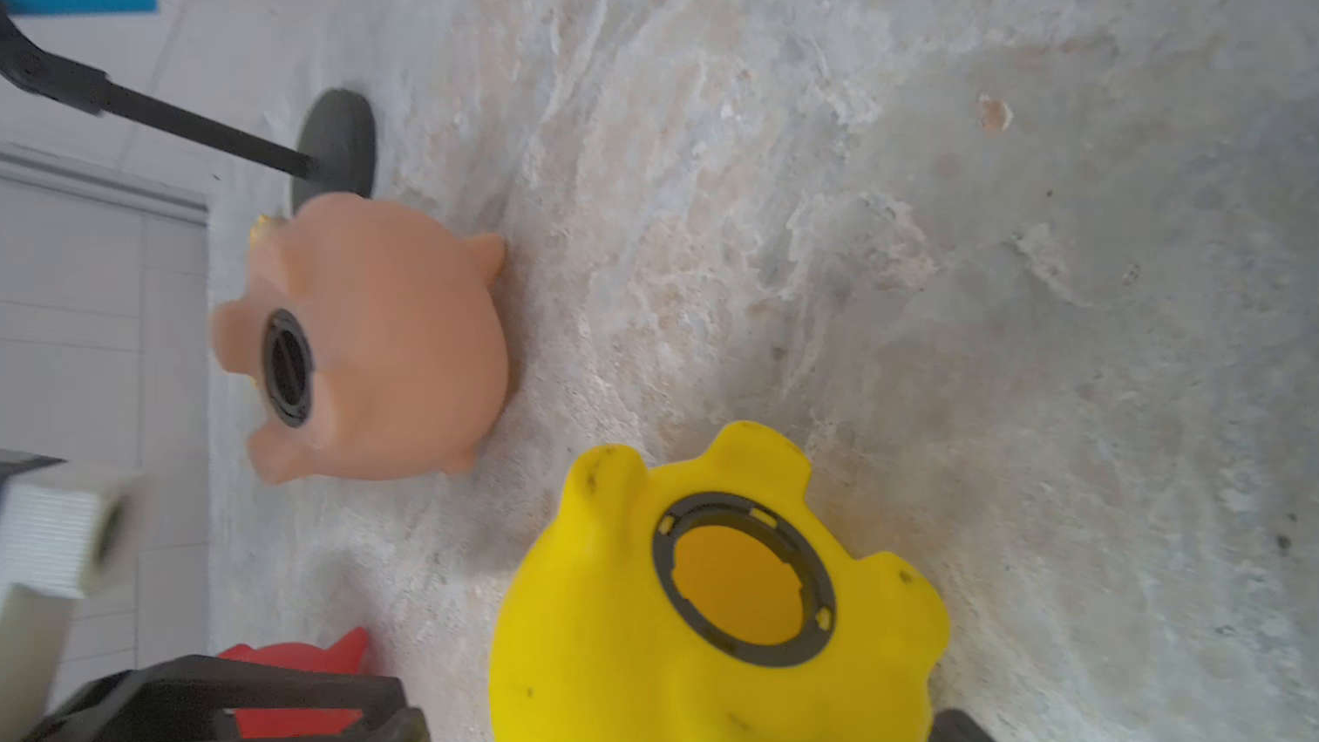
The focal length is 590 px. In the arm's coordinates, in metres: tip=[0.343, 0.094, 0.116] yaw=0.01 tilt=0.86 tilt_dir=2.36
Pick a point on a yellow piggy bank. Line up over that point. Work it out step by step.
Yellow piggy bank: at (642, 708)
Going straight down, the gripper lands at: (680, 735)
Gap right in the picture ≈ -0.008 m
Gap up in the picture ≈ 0.003 m
Picture right, in the arm's axes = (cos(yaw), sin(yaw)) = (cos(0.01), sin(0.01)) = (1.000, 0.010)
Picture up, in the arm's axes = (-sin(yaw), cos(yaw)) = (-0.010, 1.000)
Move = gap right * picture right + gap up * picture up = -0.008 * (1.000, 0.010) + 0.003 * (-0.010, 1.000) = (-0.008, 0.003) m
Goal = tip + move = (0.343, 0.094) + (-0.008, 0.003) = (0.335, 0.097) m
Length of the move = sqrt((-0.008)^2 + 0.003^2) = 0.009 m
Lined up to begin with (within 0.02 m)? 0.009 < 0.02, so yes
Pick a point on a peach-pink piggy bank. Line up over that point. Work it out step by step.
Peach-pink piggy bank: at (363, 334)
Going straight down, the gripper lands at: (680, 735)
Gap right in the picture ≈ -0.169 m
Gap up in the picture ≈ 0.087 m
Picture right, in the arm's axes = (cos(yaw), sin(yaw)) = (cos(0.01), sin(0.01)) = (1.000, 0.010)
Picture up, in the arm's axes = (-sin(yaw), cos(yaw)) = (-0.010, 1.000)
Move = gap right * picture right + gap up * picture up = -0.169 * (1.000, 0.010) + 0.087 * (-0.010, 1.000) = (-0.170, 0.085) m
Goal = tip + move = (0.343, 0.094) + (-0.170, 0.085) = (0.173, 0.179) m
Length of the move = sqrt((-0.170)^2 + 0.085^2) = 0.190 m
Lined up to begin with (within 0.02 m)? 0.190 >= 0.02, so no
